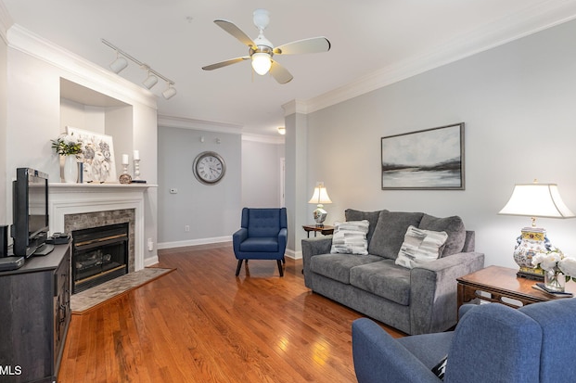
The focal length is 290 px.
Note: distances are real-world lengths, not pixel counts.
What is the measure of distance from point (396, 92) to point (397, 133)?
0.50 meters

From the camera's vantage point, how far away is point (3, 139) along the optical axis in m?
2.60

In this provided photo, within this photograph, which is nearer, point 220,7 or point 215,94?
point 220,7

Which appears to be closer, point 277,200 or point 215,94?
point 215,94

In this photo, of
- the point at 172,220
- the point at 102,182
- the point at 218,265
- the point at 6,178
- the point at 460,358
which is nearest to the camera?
the point at 460,358

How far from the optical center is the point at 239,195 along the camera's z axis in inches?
272

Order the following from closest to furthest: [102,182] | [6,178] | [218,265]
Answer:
[6,178], [102,182], [218,265]

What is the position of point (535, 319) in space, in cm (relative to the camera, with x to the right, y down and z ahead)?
(62, 32, 72)

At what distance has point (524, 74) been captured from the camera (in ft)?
8.15

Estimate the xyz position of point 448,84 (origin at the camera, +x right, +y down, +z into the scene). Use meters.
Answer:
(1.68, -1.12, 3.02)

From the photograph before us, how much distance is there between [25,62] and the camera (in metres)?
2.83

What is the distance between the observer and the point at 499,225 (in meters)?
2.65

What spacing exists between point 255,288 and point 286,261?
1.34 meters

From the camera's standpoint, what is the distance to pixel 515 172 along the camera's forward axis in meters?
2.54

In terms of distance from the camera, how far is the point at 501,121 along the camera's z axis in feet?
8.63

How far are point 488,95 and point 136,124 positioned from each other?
446cm

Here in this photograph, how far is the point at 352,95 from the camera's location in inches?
163

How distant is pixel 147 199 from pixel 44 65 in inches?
85.0

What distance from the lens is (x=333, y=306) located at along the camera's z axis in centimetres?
301

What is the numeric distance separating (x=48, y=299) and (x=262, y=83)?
3.33 m

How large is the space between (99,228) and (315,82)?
347cm

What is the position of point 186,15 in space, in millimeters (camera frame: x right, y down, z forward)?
(-858, -1495, 2432)

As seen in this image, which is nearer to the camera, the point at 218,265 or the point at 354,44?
the point at 354,44
